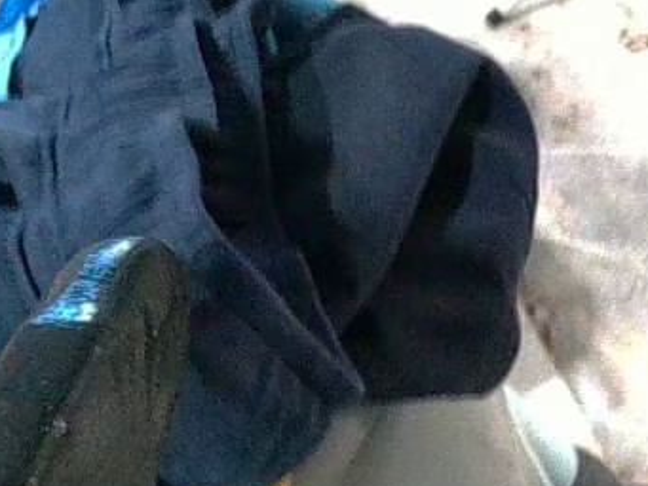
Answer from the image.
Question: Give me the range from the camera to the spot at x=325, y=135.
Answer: Approximately 19.3 cm

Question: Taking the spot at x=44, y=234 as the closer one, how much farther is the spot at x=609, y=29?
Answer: Approximately 93.9 cm

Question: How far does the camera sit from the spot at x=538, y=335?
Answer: Approximately 85.8 cm

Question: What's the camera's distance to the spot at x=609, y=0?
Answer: Approximately 114.6 cm

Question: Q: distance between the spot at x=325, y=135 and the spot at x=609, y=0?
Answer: Approximately 110.2 cm

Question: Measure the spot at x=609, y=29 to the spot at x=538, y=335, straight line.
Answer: Approximately 52.0 cm

